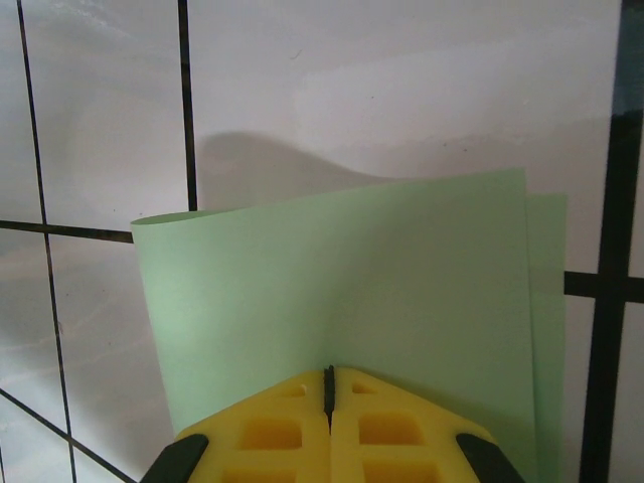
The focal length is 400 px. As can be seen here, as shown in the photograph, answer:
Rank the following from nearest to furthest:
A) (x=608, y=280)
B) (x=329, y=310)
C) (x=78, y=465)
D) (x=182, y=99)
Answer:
(x=608, y=280), (x=329, y=310), (x=182, y=99), (x=78, y=465)

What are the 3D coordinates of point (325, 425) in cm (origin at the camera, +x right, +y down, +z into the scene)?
(0.1, 3.0, 6.6)

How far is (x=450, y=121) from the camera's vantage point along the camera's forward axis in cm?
7.3

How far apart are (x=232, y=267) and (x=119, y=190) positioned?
2.64 inches

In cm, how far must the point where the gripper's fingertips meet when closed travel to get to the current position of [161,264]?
5.4

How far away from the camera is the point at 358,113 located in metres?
0.08

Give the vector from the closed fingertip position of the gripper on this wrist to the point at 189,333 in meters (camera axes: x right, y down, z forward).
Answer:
(-0.037, -0.011, 0.013)

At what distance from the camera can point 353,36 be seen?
81 millimetres

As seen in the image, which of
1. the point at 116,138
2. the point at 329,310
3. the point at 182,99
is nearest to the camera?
the point at 329,310

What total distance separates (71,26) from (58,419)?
6.82 inches

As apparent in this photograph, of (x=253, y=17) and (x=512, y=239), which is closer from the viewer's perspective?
(x=512, y=239)

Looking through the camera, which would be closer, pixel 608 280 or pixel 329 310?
pixel 608 280

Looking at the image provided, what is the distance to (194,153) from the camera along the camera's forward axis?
0.11 meters

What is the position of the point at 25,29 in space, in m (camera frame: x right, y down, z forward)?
(-0.118, -0.086, 0.157)

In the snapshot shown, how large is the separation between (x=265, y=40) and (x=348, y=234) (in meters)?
0.05

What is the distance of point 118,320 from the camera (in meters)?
0.15

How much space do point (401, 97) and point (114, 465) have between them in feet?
0.59

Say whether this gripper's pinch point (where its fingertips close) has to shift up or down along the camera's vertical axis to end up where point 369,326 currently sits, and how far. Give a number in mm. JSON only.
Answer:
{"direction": "up", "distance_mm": 18}

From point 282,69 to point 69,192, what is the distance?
11.1 centimetres

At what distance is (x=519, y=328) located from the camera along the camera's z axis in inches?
2.79

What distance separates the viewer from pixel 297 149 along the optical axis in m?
0.09

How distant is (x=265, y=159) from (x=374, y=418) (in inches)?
2.49

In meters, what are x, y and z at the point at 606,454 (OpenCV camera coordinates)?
(0.048, 0.035, 0.066)

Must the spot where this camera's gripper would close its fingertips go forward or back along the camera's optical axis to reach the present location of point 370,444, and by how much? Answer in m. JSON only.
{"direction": "back", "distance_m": 0.021}

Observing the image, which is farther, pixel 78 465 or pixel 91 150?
pixel 78 465

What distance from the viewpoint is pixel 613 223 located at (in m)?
0.06

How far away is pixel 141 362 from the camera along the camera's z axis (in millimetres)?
142
